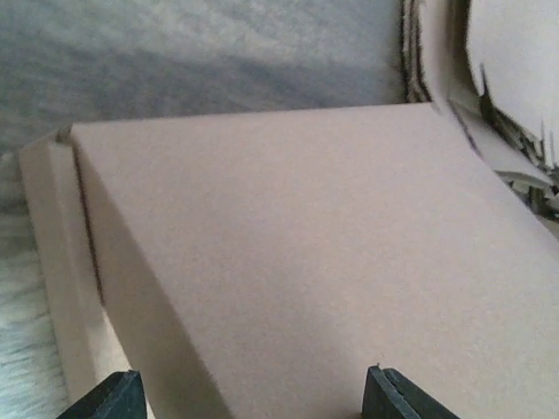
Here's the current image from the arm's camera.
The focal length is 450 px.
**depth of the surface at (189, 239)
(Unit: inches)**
about 4.1 inches

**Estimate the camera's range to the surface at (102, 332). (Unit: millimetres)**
about 119 millimetres

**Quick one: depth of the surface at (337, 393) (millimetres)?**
about 99 millimetres

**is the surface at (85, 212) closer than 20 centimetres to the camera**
yes

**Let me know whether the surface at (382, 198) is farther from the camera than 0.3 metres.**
no

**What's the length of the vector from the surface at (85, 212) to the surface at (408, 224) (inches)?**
about 4.1 inches

